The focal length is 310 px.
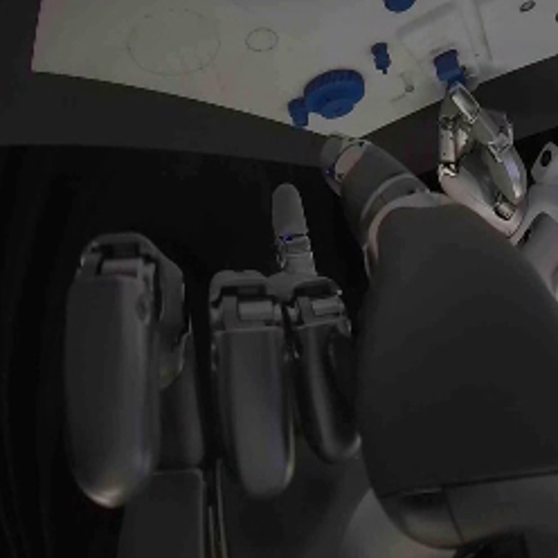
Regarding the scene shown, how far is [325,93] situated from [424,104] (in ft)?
0.555

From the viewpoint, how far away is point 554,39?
0.169 meters

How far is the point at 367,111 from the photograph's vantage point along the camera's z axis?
332mm

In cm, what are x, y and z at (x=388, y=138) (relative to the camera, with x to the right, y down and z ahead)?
(17.2, -18.5, 44.5)

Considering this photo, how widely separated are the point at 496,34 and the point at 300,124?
0.663 feet

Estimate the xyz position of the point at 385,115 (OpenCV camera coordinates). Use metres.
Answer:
(0.135, -0.173, 0.354)

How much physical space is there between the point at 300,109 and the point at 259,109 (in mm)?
43

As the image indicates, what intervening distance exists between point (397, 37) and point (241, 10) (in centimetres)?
12.9

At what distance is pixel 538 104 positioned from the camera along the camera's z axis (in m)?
0.340

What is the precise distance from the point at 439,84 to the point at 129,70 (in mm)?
306

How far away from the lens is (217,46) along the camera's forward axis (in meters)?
0.192

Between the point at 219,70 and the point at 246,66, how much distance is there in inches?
0.86

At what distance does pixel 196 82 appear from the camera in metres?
0.229

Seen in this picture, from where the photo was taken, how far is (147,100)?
240mm

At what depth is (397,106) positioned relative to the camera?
12.93 inches

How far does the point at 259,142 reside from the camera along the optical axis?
0.382 meters

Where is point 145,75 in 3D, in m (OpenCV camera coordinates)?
(-0.109, -0.117, 0.204)

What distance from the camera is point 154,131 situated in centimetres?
29.5
